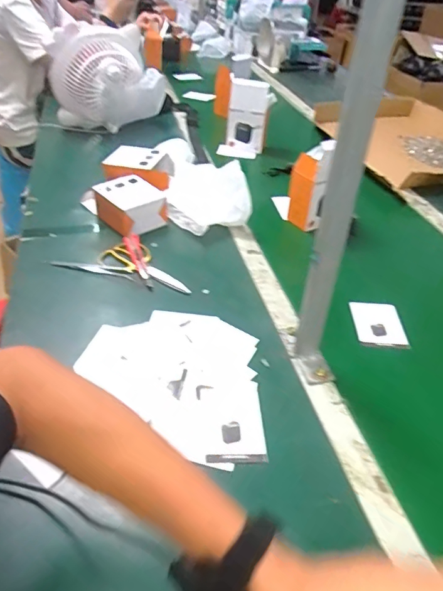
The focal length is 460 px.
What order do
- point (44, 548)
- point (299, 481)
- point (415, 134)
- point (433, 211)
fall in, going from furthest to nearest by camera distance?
point (415, 134), point (433, 211), point (299, 481), point (44, 548)

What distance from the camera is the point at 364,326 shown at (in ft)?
2.29

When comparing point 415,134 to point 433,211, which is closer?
point 433,211

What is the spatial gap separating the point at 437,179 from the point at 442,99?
1619 mm

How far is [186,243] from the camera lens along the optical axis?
32.95 inches

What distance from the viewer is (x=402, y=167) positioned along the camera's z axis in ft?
3.67

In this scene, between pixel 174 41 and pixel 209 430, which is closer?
pixel 209 430

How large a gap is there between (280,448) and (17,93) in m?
1.37

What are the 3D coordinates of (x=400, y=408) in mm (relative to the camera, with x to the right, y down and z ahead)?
(233, 146, 593)

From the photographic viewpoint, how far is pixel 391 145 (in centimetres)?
122.5

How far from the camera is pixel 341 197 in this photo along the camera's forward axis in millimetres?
486

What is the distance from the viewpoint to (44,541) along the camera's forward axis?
44.5cm

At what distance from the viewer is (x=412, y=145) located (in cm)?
124.6

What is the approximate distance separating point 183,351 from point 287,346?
150 millimetres

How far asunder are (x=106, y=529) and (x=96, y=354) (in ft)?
0.71

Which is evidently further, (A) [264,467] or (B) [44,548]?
(A) [264,467]

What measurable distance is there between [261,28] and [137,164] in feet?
3.71

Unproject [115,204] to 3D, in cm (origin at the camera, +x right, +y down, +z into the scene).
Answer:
(-18.6, -16.0, 79.8)

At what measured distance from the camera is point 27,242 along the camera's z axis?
0.80 meters

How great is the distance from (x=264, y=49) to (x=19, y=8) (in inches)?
34.89

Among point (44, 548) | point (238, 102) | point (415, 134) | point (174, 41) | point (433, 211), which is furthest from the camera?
point (174, 41)

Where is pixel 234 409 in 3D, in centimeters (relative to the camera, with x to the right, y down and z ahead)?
(1.6, 14.0, 55.6)

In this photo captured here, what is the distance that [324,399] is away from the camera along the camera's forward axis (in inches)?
22.87
